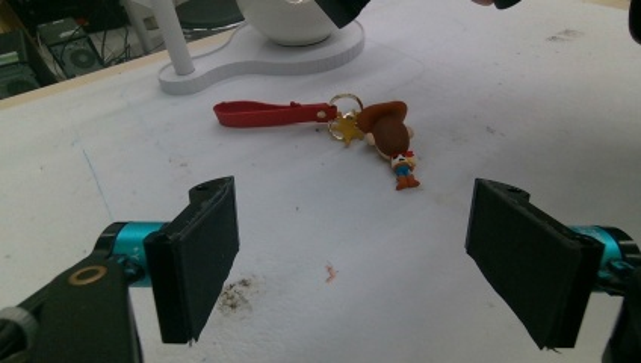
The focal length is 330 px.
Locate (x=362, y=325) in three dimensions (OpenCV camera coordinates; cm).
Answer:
(2.1, 7.4, 16.8)

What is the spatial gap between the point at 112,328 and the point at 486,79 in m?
0.375

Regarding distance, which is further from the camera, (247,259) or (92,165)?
(92,165)

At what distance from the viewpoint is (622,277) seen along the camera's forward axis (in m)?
0.067

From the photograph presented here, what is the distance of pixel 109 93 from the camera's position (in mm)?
354

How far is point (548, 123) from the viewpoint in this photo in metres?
0.281

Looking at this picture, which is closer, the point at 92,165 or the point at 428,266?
the point at 428,266

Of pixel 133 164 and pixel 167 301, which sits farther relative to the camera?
pixel 133 164

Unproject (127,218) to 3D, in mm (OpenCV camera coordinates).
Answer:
(-134, 26, 226)

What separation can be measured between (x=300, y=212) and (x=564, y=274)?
0.557 ft

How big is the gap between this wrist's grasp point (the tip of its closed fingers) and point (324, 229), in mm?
102

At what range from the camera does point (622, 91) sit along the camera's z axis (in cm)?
31.0

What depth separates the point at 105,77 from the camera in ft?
1.254

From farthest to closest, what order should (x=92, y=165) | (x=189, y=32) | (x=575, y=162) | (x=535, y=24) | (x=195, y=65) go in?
(x=189, y=32), (x=535, y=24), (x=195, y=65), (x=92, y=165), (x=575, y=162)

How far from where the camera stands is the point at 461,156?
256 mm

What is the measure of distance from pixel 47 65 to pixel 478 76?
1598mm

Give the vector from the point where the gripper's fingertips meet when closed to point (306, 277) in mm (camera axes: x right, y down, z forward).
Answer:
(-18, 48, 75)

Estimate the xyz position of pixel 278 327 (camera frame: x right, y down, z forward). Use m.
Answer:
(-0.022, 0.075, 0.169)

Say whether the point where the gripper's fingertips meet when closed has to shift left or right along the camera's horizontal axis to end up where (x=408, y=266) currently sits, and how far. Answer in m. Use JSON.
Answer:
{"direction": "right", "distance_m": 0.042}

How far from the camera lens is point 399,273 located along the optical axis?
0.188 meters

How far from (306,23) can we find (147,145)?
0.653 ft

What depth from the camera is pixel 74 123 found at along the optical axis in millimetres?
316

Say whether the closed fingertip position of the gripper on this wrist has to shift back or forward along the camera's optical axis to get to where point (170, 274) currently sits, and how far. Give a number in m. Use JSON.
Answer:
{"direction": "back", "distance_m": 0.046}

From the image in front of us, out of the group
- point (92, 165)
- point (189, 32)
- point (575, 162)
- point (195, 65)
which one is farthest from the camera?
point (189, 32)

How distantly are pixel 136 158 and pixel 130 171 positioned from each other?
17mm

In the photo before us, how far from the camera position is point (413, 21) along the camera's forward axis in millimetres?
459
